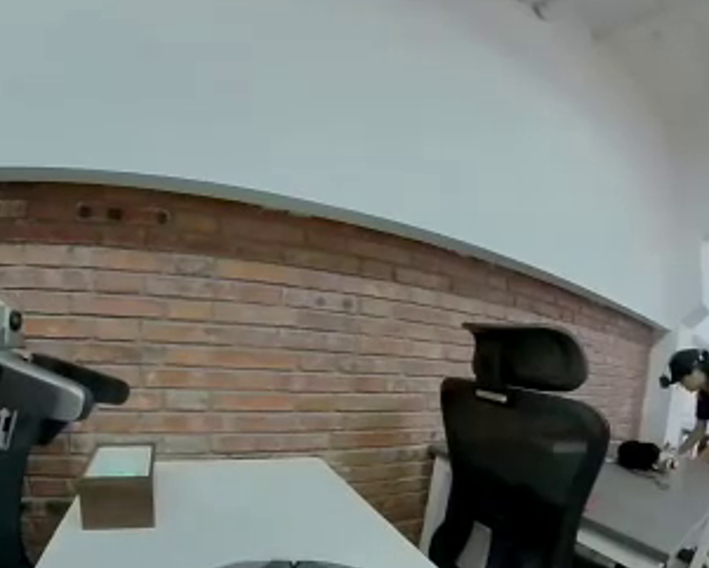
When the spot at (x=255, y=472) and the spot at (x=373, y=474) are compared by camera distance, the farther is the spot at (x=373, y=474).
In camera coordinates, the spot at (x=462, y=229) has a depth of one hundred sixteen centimetres.
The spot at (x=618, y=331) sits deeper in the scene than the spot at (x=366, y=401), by ninety-one centimetres.
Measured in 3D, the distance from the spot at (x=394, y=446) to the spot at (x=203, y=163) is one hundred one centimetres.
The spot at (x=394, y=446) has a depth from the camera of one hundred eleven centimetres.
